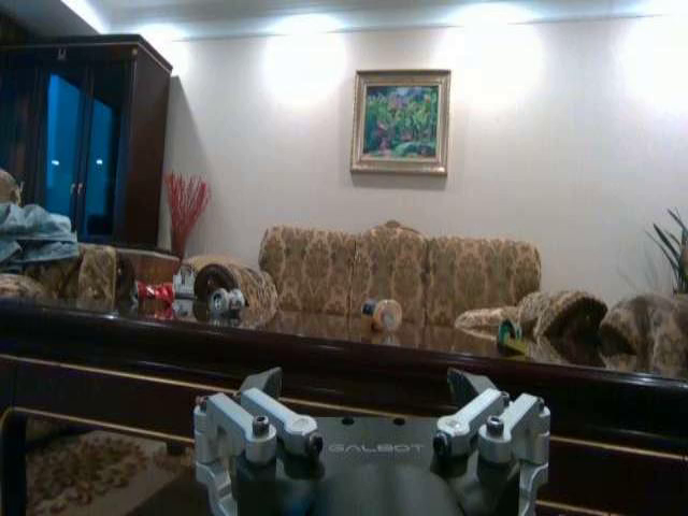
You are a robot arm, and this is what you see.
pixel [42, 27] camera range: 329 centimetres
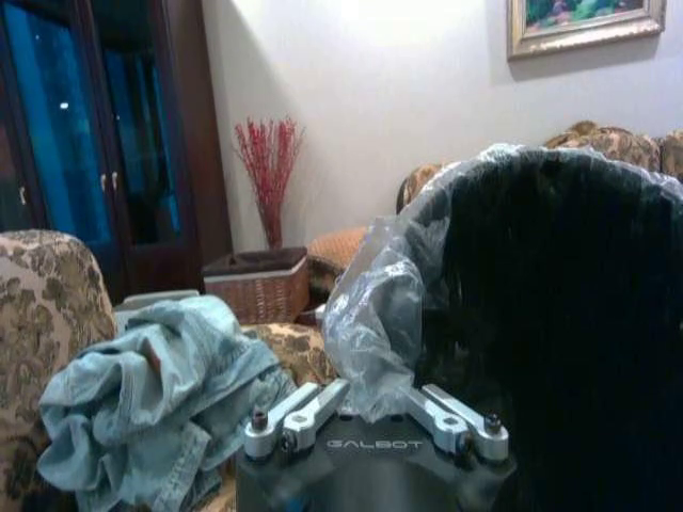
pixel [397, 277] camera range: 16 centimetres
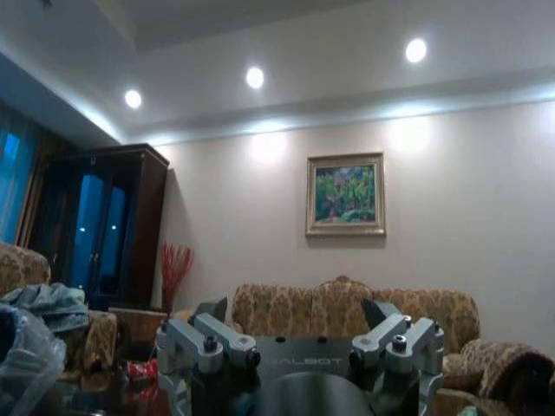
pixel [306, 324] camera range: 235 centimetres
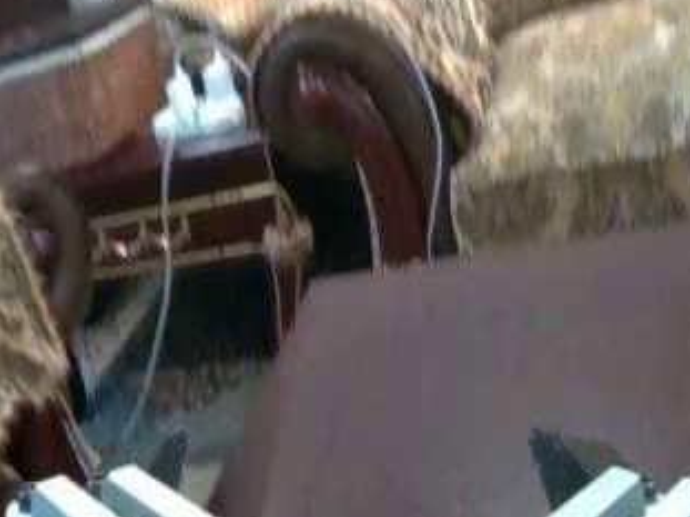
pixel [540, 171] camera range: 108 centimetres
